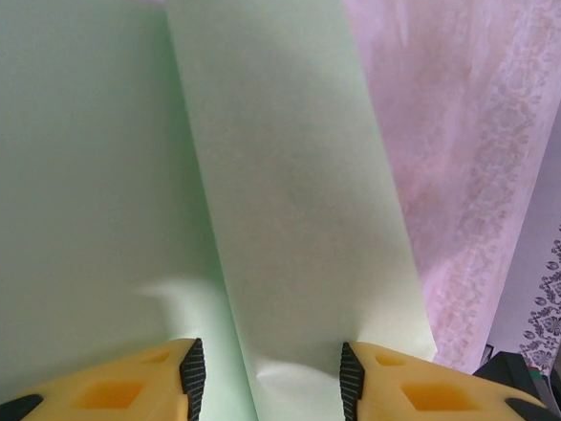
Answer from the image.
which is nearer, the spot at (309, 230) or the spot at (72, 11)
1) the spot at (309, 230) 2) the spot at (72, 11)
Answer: 2
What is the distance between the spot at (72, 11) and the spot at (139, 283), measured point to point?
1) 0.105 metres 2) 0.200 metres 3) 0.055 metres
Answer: 3
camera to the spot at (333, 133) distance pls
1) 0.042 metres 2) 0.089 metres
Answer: 2
